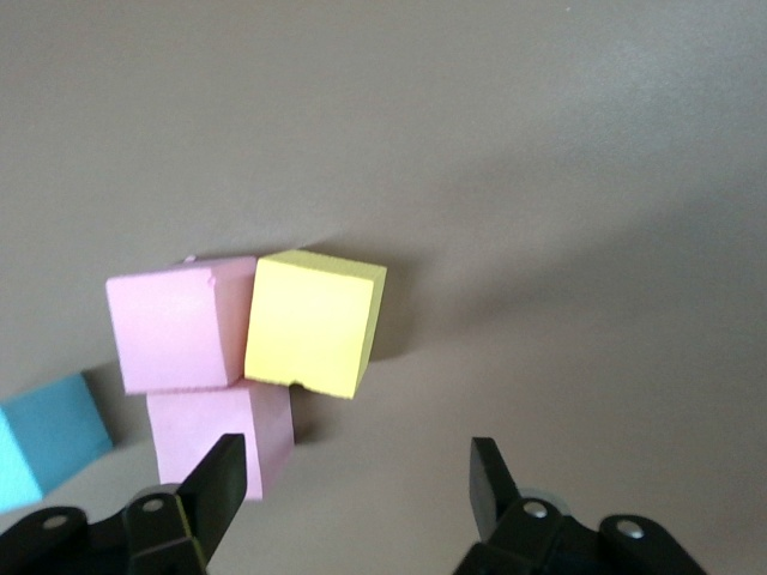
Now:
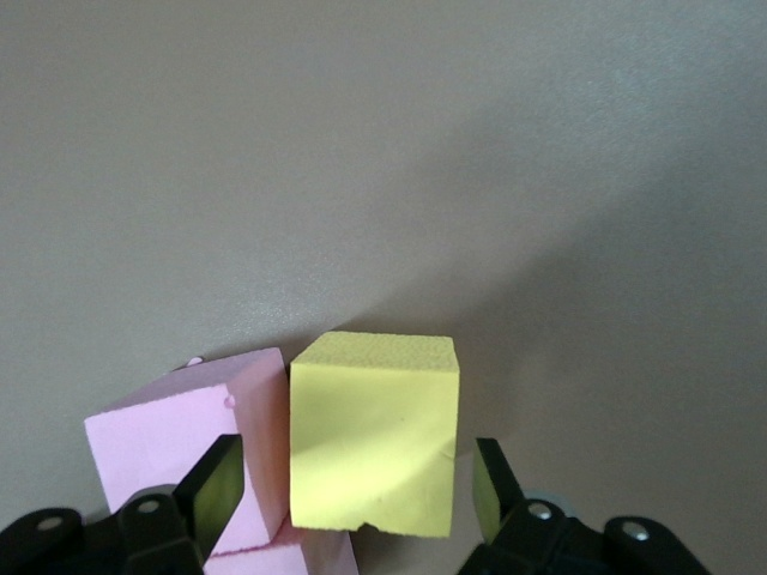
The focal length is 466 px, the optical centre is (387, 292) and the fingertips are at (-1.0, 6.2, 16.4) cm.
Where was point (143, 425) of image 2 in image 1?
[148, 289]
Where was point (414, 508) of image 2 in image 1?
[330, 373]
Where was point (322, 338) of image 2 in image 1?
[288, 252]
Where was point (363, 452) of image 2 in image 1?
[300, 329]
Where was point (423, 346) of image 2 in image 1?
[359, 266]
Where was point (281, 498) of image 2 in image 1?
[240, 361]
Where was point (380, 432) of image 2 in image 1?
[314, 317]
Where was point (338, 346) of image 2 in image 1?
[297, 257]
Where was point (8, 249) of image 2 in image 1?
[52, 151]
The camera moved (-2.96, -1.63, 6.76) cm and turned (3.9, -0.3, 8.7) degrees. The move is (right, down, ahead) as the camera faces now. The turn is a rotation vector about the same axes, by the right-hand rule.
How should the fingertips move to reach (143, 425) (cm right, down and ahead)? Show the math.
Same point in image 1: (148, 289)
Lens distortion: small
With the camera's turn undone = (148, 289) rotated by (-3.9, 0.3, -8.7) degrees = (155, 357)
Parallax in y = 357 - 425 = -68 px
Pixels from centre = 357 - 292 = 65 px
Depth = (focal length · move down - pixels from centre · move ahead) / parallax = (466 · (-1.63) - 65 · 6.76) / (-68) = (-759.58 - 439.4) / (-68) = -1198.98 / (-68) = 17.6 cm
Right of the camera = (x - centre x) · depth / focal length = (143 - 387) · 17.6 / 466 = -9.2 cm
Down from the camera = (y - centre y) · depth / focal length = (425 - 292) · 17.6 / 466 = 5.0 cm
Offset = (right, down, depth) - fingertips = (-9.2, 5.0, 17.6) - (-1.0, 6.2, 16.4) = (-8.2, -1.2, 1.2) cm
Would closing now pinch that exact spot? no
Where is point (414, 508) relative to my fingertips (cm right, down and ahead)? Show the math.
Same point in image 1: (330, 373)
Lens distortion: small
With the camera's turn undone = (330, 373) rotated by (-3.9, 0.3, -8.7) degrees = (347, 414)
Parallax in y = 414 - 508 = -94 px
Pixels from centre = 414 - 292 = 122 px
Depth = (focal length · move down - pixels from centre · move ahead) / parallax = (466 · (-1.63) - 122 · 6.76) / (-94) = (-759.58 - 824.72) / (-94) = -1584.3 / (-94) = 16.9 cm
Right of the camera = (x - centre x) · depth / focal length = (414 - 387) · 16.9 / 466 = 1.0 cm
Down from the camera = (y - centre y) · depth / focal length = (508 - 292) · 16.9 / 466 = 7.8 cm
Offset = (right, down, depth) - fingertips = (1.0, 7.8, 16.9) - (-1.0, 6.2, 16.4) = (2.0, 1.6, 0.5) cm
Would closing now pinch that exact spot? maybe
